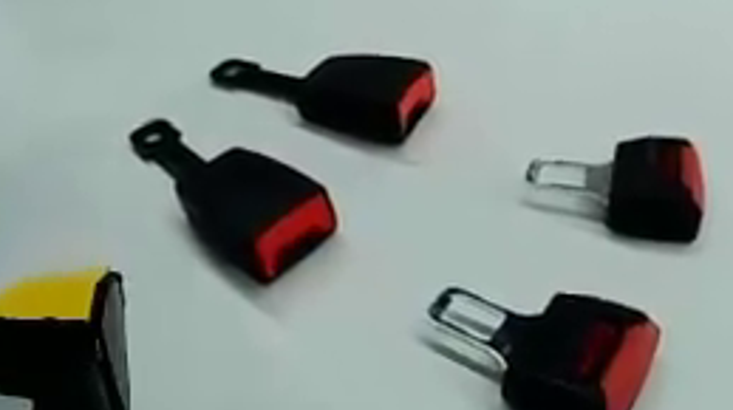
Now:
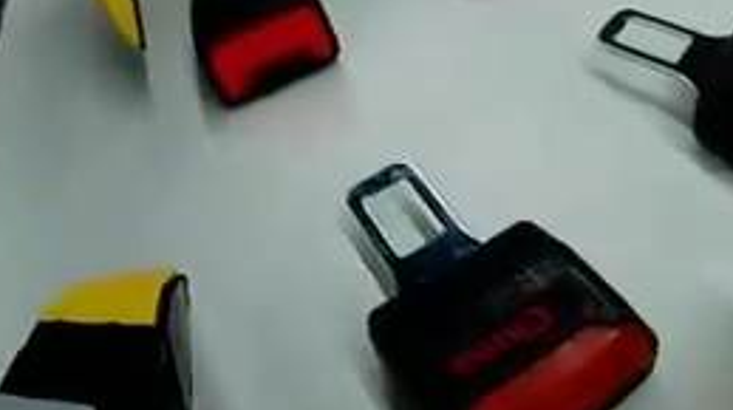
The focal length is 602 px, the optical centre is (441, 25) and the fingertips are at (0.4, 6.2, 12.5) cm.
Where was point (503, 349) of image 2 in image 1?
[599, 353]
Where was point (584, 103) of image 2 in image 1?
[530, 223]
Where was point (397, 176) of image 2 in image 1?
[454, 295]
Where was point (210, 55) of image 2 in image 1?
[252, 247]
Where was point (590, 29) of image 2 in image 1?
[516, 175]
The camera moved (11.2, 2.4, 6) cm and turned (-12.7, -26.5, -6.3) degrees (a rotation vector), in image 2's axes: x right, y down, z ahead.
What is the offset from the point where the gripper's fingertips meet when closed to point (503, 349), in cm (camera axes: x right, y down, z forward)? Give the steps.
In image 1: (599, 353)
Lens distortion: significant, but it mostly cancels in the depth
Corrected for the turn = (599, 353) rotated by (12.7, 26.5, 6.3) degrees = (887, 284)
Parallax in x = 887 - 503 = 384 px
Pixels from centre = 887 - 441 = 446 px
Depth = (focal length * move right - pixels from centre * move ahead) / parallax = (602 * 11.2 - 446 * 6) / 384 = (6742.4 - 2676) / 384 = 4066.4 / 384 = 10.6 cm
Right of the camera ≈ 1.2 cm
Down from the camera ≈ 6.4 cm
From the fingertips = (right, down, depth) - fingertips = (1.2, 6.4, 10.6) - (0.4, 6.2, 12.5) = (0.8, 0.2, -1.9) cm
If I closed now, would that point be between the fingertips? yes
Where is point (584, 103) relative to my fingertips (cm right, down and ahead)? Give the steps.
In image 1: (530, 223)
Lens distortion: small
Corrected for the turn = (530, 223) rotated by (12.7, 26.5, 6.3) degrees = (826, 130)
Parallax in x = 826 - 584 = 242 px
Pixels from centre = 826 - 441 = 385 px
Depth = (focal length * move right - pixels from centre * move ahead) / parallax = (602 * 11.2 - 385 * 6) / 242 = (6742.4 - 2310) / 242 = 4432.4 / 242 = 18.3 cm
Right of the camera = (x - centre x) * depth / focal length = (584 - 441) * 18.3 / 602 = 4.3 cm
Down from the camera = (y - centre y) * depth / focal length = (103 - 25) * 18.3 / 602 = 2.4 cm
From the fingertips = (right, down, depth) - fingertips = (4.3, 2.4, 18.3) - (0.4, 6.2, 12.5) = (3.9, -3.8, 5.8) cm
If I closed now, would that point be between the fingertips? no
